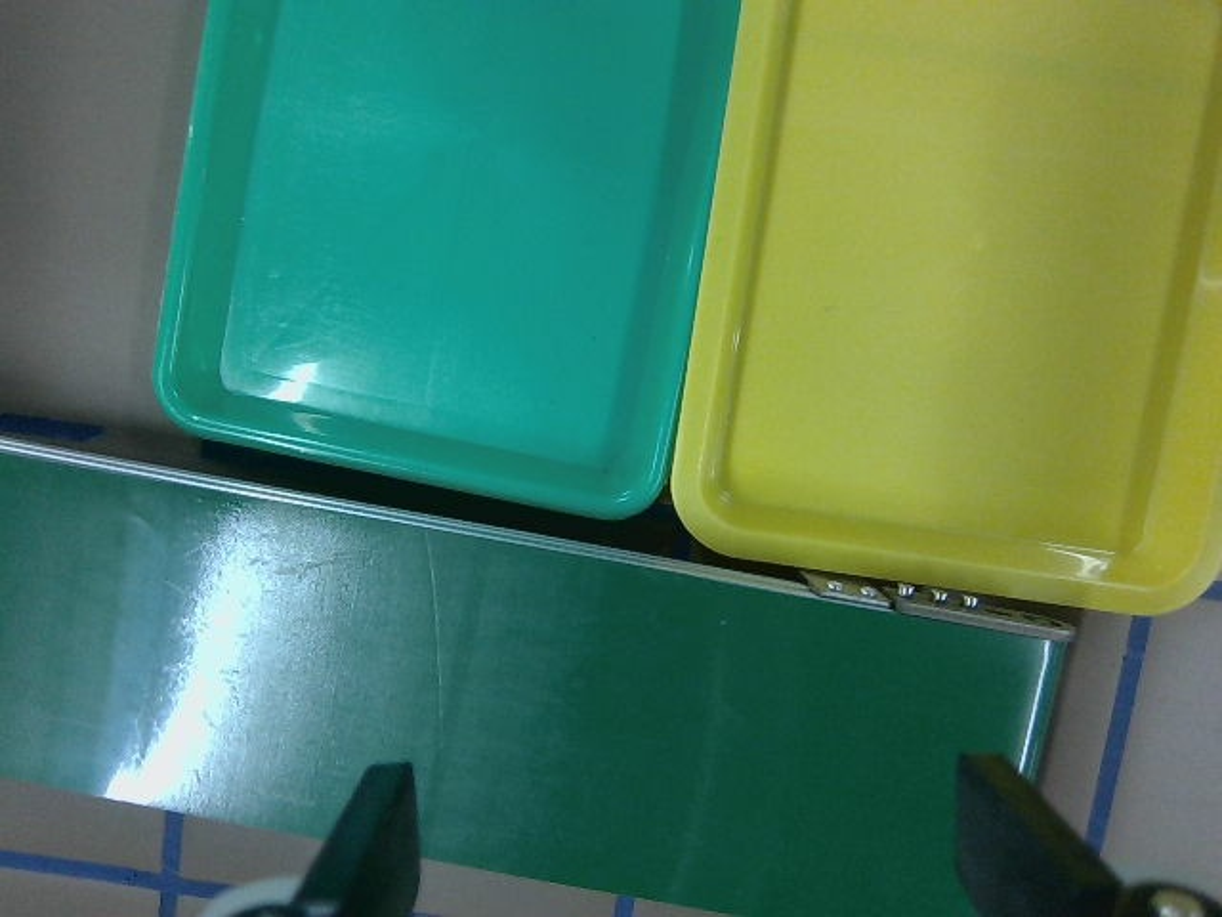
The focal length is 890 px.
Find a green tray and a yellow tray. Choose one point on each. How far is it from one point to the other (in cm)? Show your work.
Green tray: at (440, 234), depth: about 43.6 cm
Yellow tray: at (957, 367), depth: about 43.6 cm
Difference across the image: about 26.2 cm
Depth difference = 43.6 - 43.6 = 0.0 cm
Distance = sqrt(difference across the image^2 + depth difference^2) = sqrt(26.2^2 + 0.0^2) = 26.2 cm
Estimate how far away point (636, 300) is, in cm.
43.7
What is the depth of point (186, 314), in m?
0.425
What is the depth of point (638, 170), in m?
0.431
